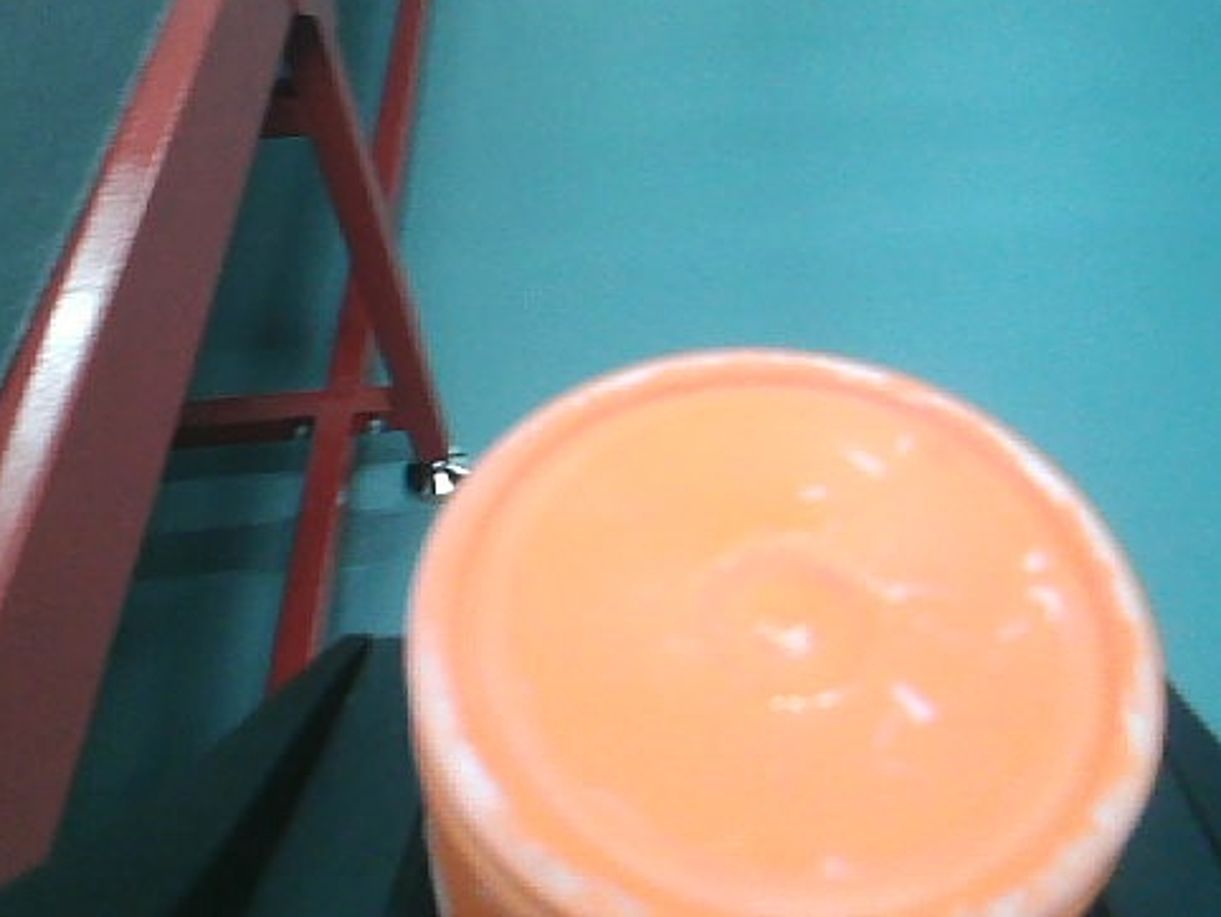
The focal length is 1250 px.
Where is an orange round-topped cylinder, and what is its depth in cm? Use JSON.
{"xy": [784, 667], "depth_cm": 8.5}
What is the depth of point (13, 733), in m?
0.50
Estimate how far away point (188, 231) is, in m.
0.72
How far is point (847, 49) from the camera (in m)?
2.07
